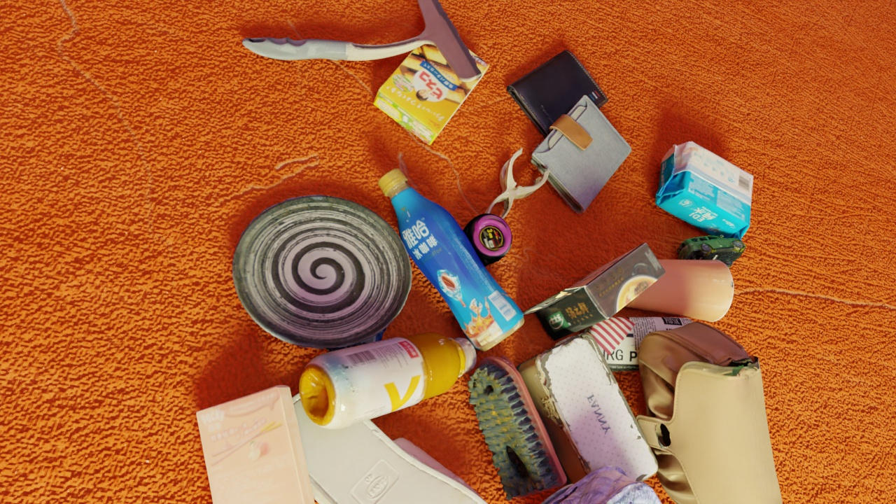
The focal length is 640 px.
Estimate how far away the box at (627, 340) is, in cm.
76.9
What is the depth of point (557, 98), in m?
0.86
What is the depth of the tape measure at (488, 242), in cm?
74.0
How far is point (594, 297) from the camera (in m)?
0.69
